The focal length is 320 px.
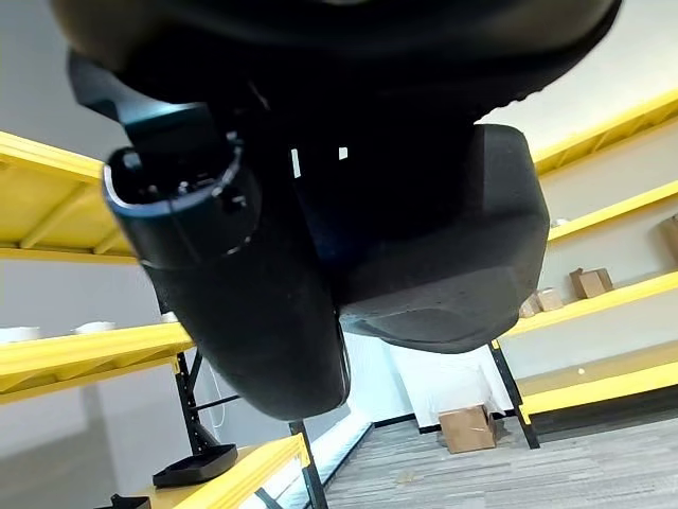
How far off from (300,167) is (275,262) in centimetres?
3.8

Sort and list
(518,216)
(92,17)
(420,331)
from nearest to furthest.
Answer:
(92,17)
(518,216)
(420,331)

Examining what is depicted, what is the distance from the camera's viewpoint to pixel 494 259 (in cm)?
7.6

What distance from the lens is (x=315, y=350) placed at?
0.261 ft

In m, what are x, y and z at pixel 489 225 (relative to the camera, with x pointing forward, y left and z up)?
(0.075, -0.036, 0.009)

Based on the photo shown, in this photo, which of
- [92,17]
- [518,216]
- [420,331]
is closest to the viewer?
[92,17]

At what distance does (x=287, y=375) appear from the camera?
3.24 inches

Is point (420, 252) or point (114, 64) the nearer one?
point (114, 64)

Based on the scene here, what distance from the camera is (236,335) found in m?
0.073

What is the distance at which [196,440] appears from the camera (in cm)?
106.4

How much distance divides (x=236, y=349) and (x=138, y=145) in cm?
4.6

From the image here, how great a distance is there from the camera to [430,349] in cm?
12.5

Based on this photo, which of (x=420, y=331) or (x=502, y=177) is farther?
(x=420, y=331)

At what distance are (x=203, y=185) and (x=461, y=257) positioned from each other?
58 millimetres

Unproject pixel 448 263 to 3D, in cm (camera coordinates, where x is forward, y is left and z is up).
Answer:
(7.6, -2.7, 0.0)

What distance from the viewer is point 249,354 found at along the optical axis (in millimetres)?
76

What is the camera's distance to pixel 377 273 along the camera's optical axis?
7.8cm

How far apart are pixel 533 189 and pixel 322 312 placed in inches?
2.38

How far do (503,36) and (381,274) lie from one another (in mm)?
49

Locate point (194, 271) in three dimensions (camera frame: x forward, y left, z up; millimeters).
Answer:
(61, 27, -2)

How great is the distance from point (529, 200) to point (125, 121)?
8.5 centimetres

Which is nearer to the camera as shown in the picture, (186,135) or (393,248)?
(186,135)

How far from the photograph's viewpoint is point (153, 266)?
0.061 metres
